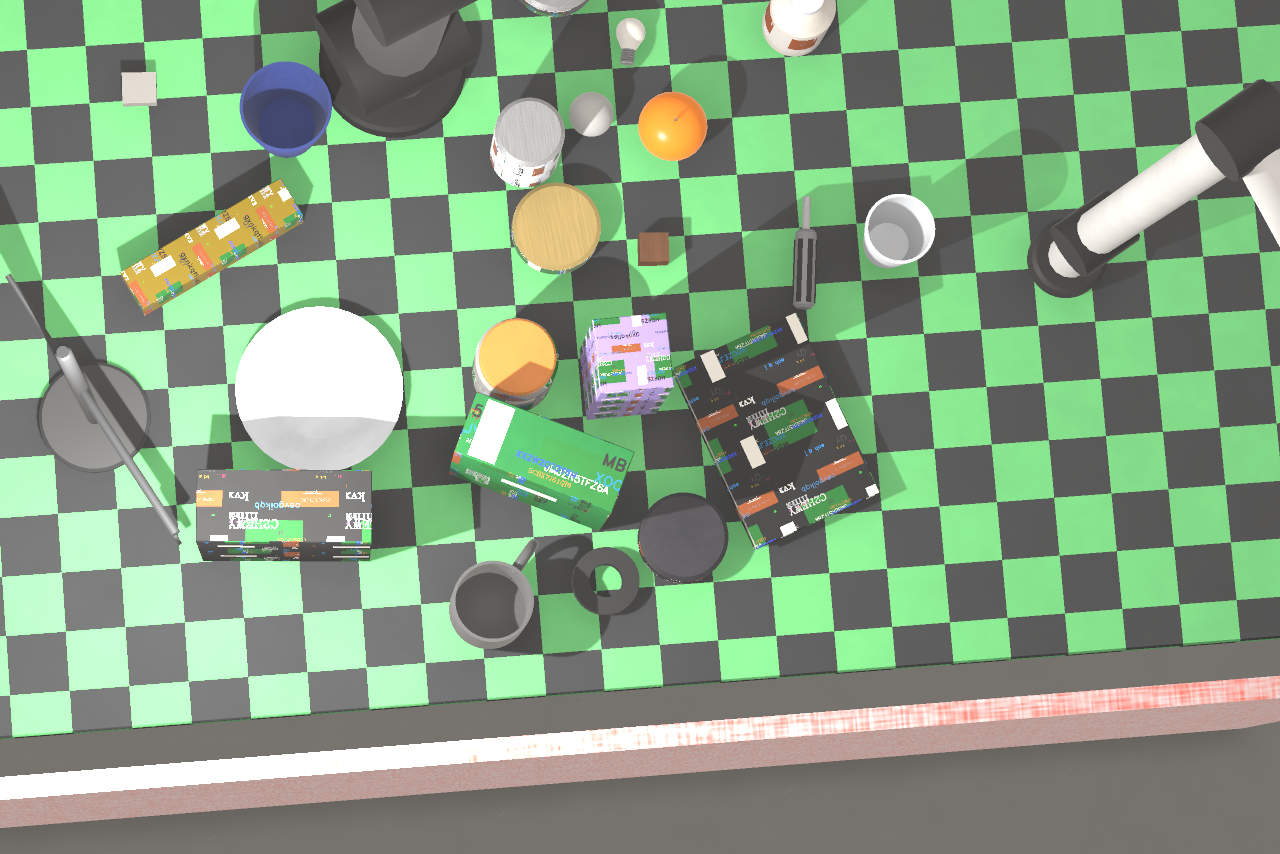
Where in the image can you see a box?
(284, 515)

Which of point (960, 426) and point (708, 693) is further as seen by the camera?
point (708, 693)

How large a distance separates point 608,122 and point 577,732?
0.64 metres

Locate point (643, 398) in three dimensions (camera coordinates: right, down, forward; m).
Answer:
(0.003, -0.026, 3.856)

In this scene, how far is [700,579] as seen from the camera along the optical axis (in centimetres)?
397.1

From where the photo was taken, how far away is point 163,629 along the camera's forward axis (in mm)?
3935

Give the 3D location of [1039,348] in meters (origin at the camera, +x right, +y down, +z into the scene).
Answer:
(0.387, -0.076, 4.027)

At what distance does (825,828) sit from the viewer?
184.52 inches

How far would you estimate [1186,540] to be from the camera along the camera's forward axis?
13.177 feet

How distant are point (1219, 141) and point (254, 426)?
1097mm

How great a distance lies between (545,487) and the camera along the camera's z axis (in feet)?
12.42

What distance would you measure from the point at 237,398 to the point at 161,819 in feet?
2.78

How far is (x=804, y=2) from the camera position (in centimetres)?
392.1

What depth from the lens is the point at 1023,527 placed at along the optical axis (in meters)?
4.01

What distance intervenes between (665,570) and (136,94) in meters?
0.68

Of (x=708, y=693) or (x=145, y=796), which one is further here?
(x=708, y=693)

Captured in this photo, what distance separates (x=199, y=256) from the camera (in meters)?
3.93

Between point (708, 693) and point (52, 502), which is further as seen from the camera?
point (708, 693)
